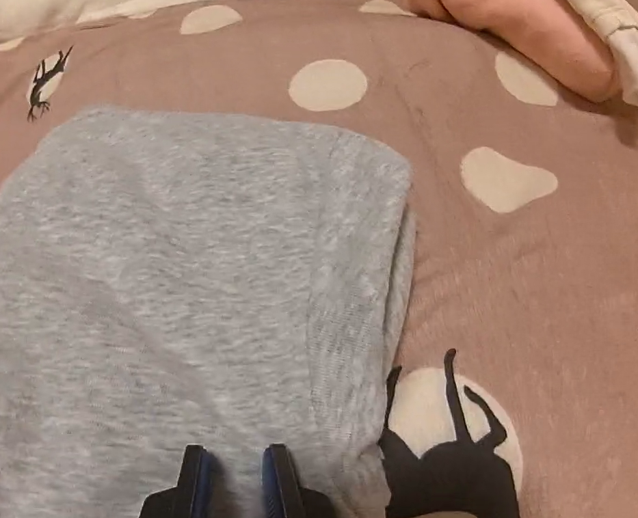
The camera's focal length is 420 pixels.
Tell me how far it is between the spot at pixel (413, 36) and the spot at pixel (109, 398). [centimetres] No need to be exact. 40
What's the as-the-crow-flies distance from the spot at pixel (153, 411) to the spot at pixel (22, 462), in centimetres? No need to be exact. 4
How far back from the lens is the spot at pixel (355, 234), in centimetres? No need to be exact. 15
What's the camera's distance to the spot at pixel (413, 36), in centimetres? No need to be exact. 37
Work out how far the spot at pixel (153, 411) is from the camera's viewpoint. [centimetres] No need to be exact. 11
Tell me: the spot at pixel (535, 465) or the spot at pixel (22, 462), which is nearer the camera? spot at pixel (22, 462)
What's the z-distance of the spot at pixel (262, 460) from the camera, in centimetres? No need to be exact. 10
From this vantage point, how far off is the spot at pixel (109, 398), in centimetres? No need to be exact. 11
